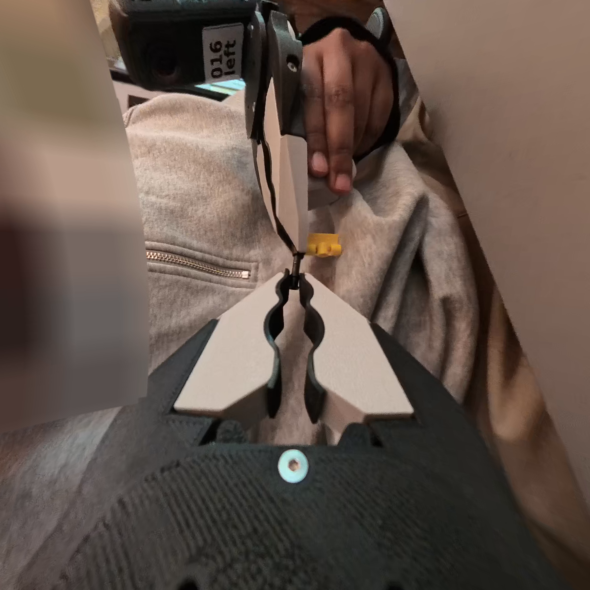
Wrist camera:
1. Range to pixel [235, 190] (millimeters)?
Looks like 224 mm.
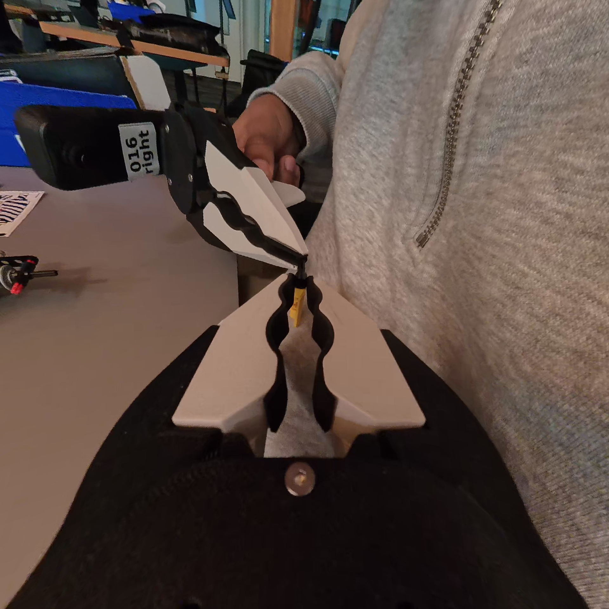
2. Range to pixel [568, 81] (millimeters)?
Looks like 64 mm.
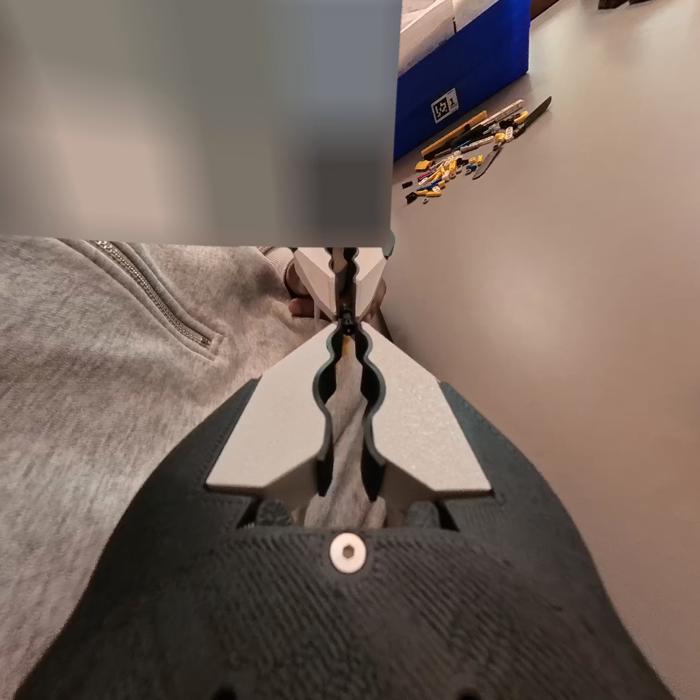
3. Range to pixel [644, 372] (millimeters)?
Looks like 169 mm.
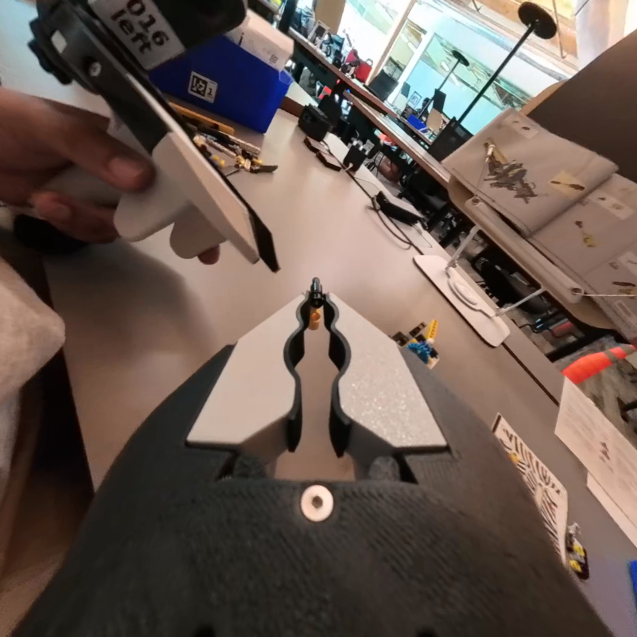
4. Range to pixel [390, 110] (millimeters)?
Looks like 2384 mm.
